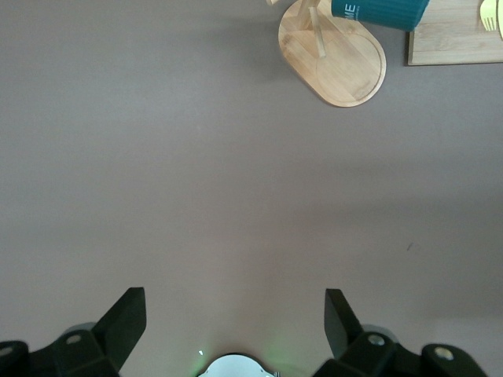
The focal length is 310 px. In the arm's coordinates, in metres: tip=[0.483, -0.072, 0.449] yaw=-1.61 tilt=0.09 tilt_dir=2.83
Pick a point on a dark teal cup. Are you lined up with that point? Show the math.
Dark teal cup: at (402, 15)
Going straight down, the gripper lands at: (254, 183)
Gap right in the image ≈ 0.168 m
Gap up in the image ≈ 0.217 m
Image right, in the arm's axes = (cos(yaw), sin(yaw)) = (cos(-1.61), sin(-1.61)) = (-0.039, -0.999)
Image up, in the arm's axes = (-sin(yaw), cos(yaw)) = (0.999, -0.039)
Move = gap right × image right + gap up × image up = 0.168 × (-0.039, -0.999) + 0.217 × (0.999, -0.039) = (0.210, -0.176) m
New position = tip + move = (0.483, -0.072) + (0.210, -0.176) = (0.693, -0.248) m
Length of the move = √(0.210² + (-0.176)²) = 0.274 m
Lined up (within 0.02 m)? 0.274 ≥ 0.02, so no
